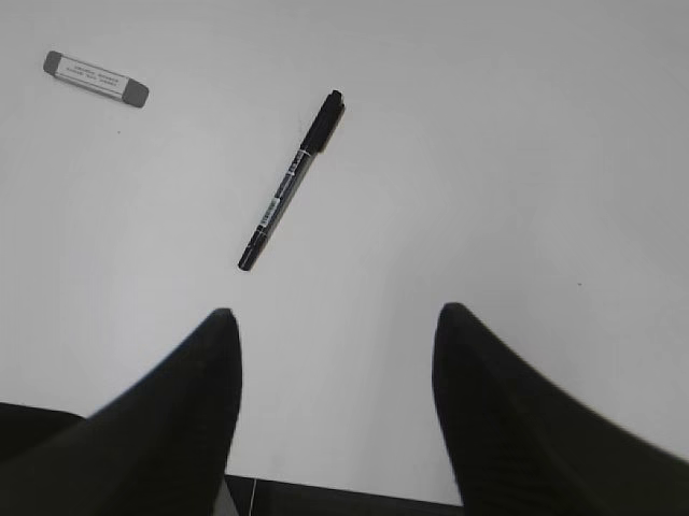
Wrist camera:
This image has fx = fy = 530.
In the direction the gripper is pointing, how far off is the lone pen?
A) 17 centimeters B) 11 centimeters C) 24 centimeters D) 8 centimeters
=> C
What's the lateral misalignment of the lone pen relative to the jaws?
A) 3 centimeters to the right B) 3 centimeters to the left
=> B
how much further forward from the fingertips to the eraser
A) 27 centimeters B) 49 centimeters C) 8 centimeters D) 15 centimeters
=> A
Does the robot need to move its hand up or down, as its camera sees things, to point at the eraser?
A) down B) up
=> B
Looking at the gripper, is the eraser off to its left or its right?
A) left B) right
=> A
